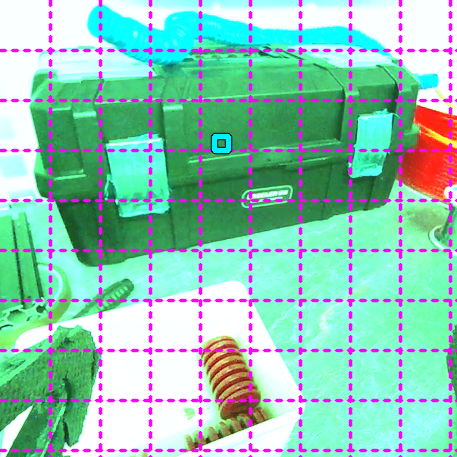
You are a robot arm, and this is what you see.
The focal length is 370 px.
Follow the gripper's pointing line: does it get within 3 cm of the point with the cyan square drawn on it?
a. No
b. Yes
a
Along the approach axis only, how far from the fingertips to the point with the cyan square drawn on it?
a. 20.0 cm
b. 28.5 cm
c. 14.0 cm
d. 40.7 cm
b
